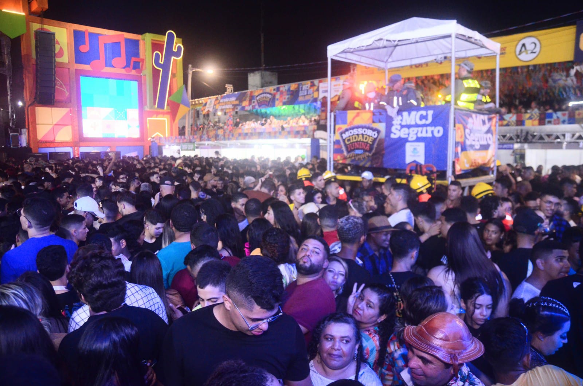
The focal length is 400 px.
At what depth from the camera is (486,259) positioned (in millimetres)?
3467

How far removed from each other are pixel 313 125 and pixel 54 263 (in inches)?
596

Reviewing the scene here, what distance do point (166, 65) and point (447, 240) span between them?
3131 centimetres

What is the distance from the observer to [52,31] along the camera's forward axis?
26641 millimetres

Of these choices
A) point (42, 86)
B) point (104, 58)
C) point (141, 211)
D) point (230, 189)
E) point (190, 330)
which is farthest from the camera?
point (104, 58)

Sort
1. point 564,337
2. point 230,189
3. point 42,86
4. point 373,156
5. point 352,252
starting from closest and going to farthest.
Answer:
point 564,337 → point 352,252 → point 230,189 → point 373,156 → point 42,86

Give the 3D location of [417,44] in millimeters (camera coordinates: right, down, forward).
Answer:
(3422, -4026, 10898)

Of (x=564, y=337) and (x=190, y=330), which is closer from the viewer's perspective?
(x=190, y=330)

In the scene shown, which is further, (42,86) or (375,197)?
(42,86)

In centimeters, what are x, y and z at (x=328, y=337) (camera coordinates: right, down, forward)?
(23, 89, 246)

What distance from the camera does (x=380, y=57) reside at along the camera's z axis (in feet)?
39.1

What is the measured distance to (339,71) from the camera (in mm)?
39375

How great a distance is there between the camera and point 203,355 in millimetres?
1945

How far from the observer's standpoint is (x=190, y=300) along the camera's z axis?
346 centimetres

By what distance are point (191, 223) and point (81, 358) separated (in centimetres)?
240

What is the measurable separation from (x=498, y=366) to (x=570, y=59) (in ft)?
54.8

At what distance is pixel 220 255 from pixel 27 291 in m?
1.52

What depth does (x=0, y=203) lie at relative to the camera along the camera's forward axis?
5.91 metres

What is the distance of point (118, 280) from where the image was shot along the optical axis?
2.50m

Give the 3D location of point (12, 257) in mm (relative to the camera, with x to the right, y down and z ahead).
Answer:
(-2597, 598, 3729)

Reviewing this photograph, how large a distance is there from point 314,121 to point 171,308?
17810mm

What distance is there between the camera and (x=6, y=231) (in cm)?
462

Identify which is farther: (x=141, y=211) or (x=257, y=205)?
(x=141, y=211)
